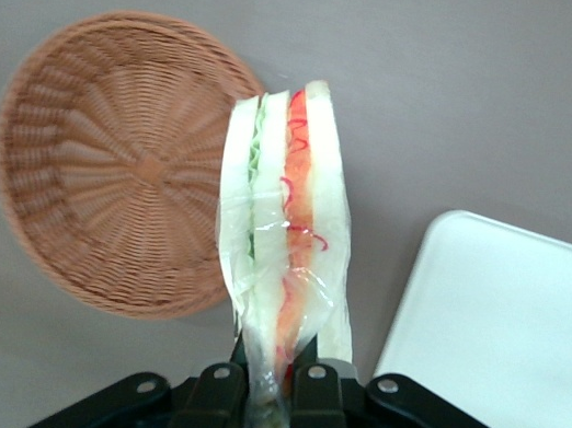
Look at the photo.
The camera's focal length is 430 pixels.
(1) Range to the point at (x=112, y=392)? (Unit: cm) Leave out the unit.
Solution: 11.2
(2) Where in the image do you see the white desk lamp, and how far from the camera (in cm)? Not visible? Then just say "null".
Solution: null
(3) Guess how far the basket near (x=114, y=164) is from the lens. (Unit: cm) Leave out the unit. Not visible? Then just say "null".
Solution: 45.9
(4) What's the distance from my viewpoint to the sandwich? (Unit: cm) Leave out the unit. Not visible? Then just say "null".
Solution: 14.6
